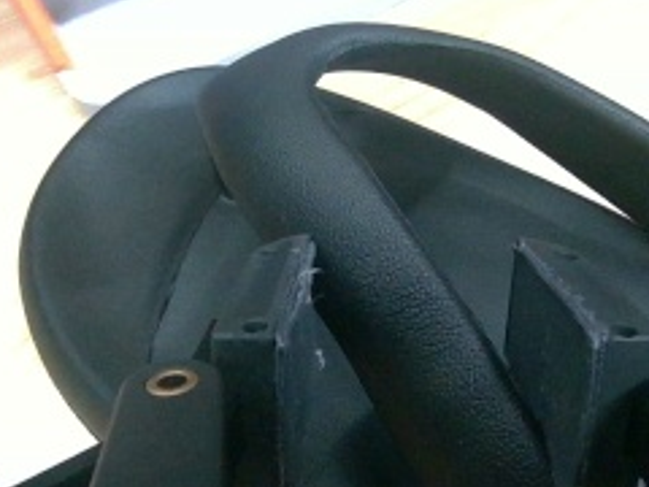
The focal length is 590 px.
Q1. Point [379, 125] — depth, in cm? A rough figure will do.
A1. 19

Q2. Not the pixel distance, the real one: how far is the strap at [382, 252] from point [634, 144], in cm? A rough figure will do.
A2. 10

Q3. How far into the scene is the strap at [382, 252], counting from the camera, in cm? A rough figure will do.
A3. 10

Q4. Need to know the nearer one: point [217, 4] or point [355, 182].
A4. point [355, 182]

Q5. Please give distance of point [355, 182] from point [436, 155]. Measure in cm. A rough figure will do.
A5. 8

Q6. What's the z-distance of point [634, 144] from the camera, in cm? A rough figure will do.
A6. 16

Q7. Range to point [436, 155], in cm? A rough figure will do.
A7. 18

